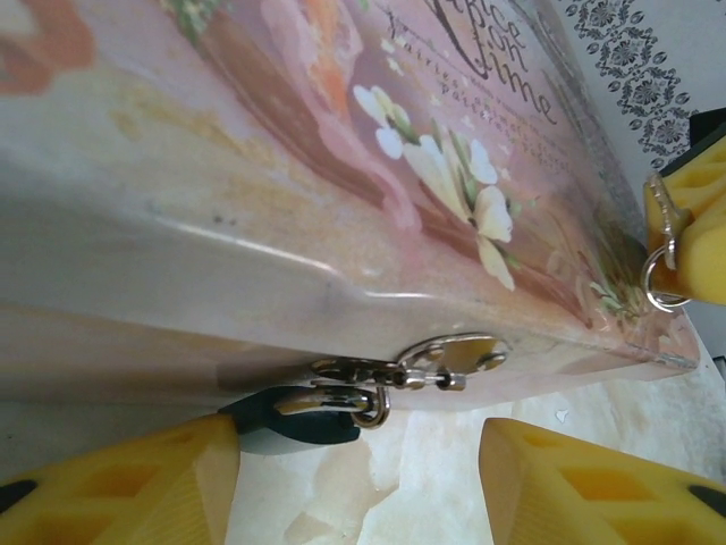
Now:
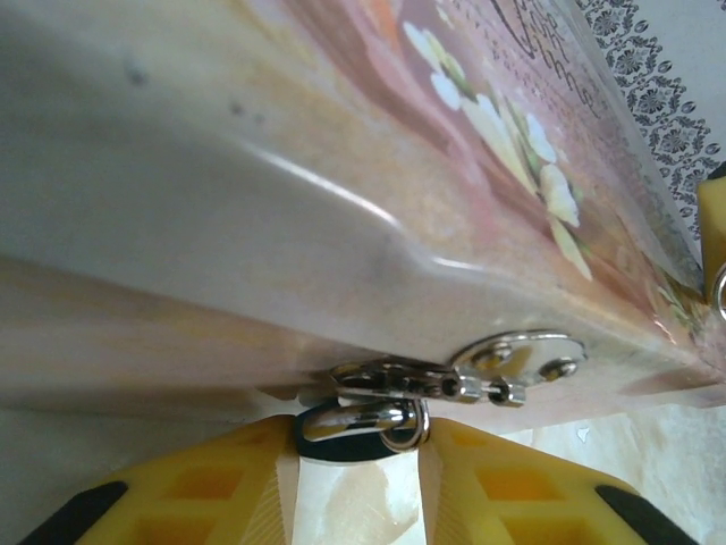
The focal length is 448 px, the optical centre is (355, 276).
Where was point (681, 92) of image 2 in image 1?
[675, 83]
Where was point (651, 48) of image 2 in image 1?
[646, 39]
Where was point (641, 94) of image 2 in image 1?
[636, 85]
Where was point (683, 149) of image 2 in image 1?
[677, 140]
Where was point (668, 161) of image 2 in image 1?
[662, 152]
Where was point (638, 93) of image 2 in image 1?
[633, 84]
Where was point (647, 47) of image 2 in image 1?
[642, 38]
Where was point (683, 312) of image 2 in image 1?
[616, 302]
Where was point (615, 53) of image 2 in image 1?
[611, 44]
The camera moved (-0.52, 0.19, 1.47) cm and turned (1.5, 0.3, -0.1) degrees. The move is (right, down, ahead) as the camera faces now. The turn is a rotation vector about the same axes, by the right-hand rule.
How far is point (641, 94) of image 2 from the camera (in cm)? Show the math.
Same point in image 1: (636, 85)
Lens distortion: small
Corrected for the turn = (636, 85) rotated by (-1.5, -0.3, 0.1) degrees = (630, 100)
Parallax in x = 630 − 641 = -11 px
Pixels from centre = 630 − 355 = 275 px
Depth = (focal length × move right − pixels from centre × move ahead) ÷ parallax = (448 × (-0.52) − 275 × 1.47) ÷ (-11) = (-232.96 − 404.25) ÷ (-11) = -637.21 ÷ (-11) = 57.9 cm
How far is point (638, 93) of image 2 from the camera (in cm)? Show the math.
Same point in image 1: (633, 84)
Lens distortion: small
Corrected for the turn = (633, 84) rotated by (-1.5, -0.3, 0.1) degrees = (627, 99)
Parallax in x = 627 − 638 = -11 px
Pixels from centre = 627 − 355 = 272 px
Depth = (focal length × move right − pixels from centre × move ahead) ÷ parallax = (448 × (-0.52) − 272 × 1.47) ÷ (-11) = (-232.96 − 399.84) ÷ (-11) = -632.8 ÷ (-11) = 57.5 cm
